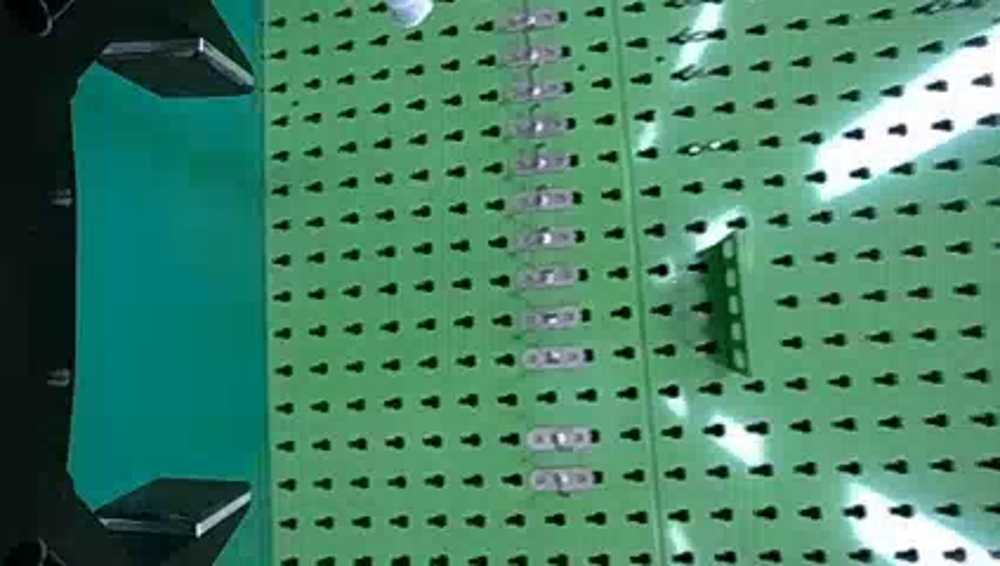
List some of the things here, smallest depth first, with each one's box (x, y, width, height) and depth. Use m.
1. silver metal bracket: [531, 467, 66, 26], 0.622 m
2. silver metal bracket: [526, 427, 66, 26], 0.631 m
3. silver metal bracket: [524, 347, 68, 23], 0.638 m
4. silver metal bracket: [524, 307, 61, 23], 0.640 m
5. silver metal bracket: [519, 264, 61, 26], 0.643 m
6. silver metal bracket: [519, 226, 61, 26], 0.651 m
7. silver metal bracket: [517, 189, 58, 23], 0.657 m
8. silver metal bracket: [514, 151, 59, 24], 0.662 m
9. silver metal bracket: [512, 118, 59, 21], 0.667 m
10. silver metal bracket: [509, 80, 59, 21], 0.669 m
11. silver metal bracket: [507, 45, 59, 23], 0.673 m

